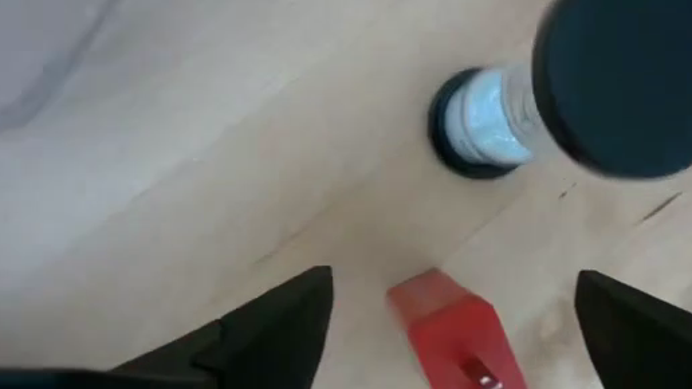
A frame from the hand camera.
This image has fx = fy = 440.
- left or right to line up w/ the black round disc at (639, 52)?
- right
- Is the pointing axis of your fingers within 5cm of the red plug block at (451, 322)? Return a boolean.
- true
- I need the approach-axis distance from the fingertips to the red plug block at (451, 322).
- 0.5in
